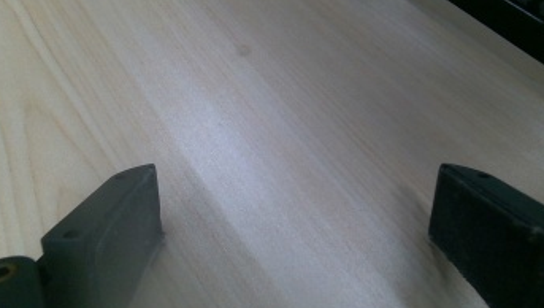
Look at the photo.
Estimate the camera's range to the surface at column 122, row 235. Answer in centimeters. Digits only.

6.9

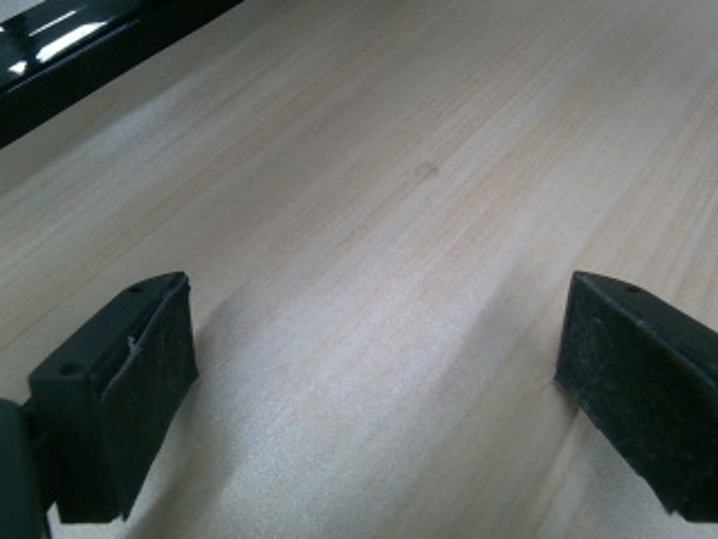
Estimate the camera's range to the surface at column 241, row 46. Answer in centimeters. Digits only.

15.4

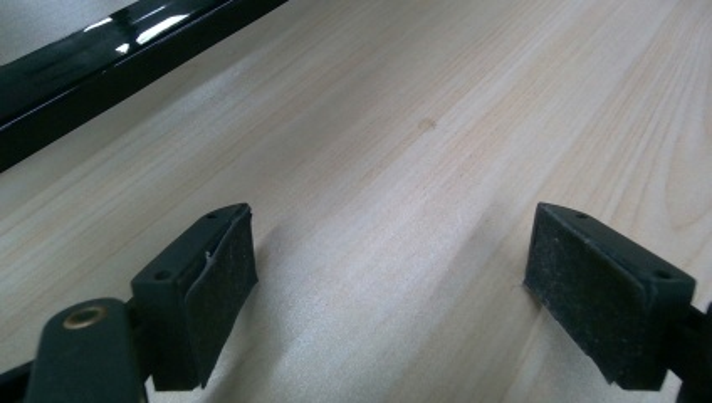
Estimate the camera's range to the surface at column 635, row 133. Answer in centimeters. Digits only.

12.8

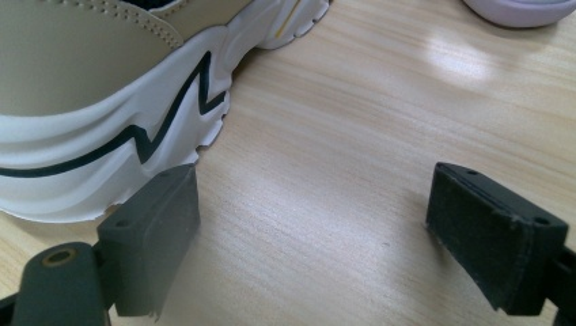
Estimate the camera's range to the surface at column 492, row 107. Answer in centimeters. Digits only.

12.6

